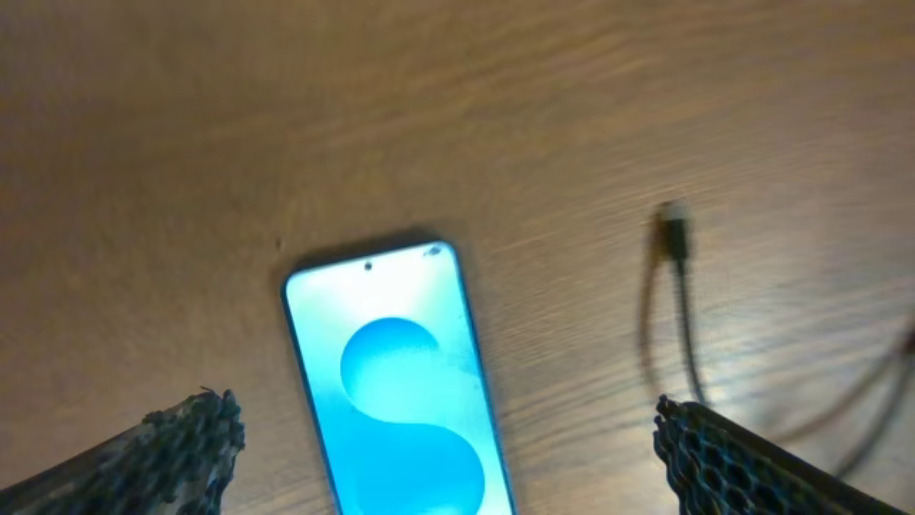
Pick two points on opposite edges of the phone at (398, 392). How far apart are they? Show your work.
True span ≈ 7.5 cm
Opposite edges: (312, 413), (482, 373)
Span in the image = √((482 − 312)² + (413 − 373)²) = 175 px
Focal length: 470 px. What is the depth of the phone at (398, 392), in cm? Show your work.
Depth = focal length × true span ÷ span in the image = 470 × 7.5 ÷ 175 = 20.1 cm
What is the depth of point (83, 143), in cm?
19.1
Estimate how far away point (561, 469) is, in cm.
21.5
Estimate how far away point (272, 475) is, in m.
0.205
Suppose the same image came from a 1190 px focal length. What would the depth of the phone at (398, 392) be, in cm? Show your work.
Depth = focal length × true span ÷ span in the image = 1190 × 7.5 ÷ 175 = 51.0 cm
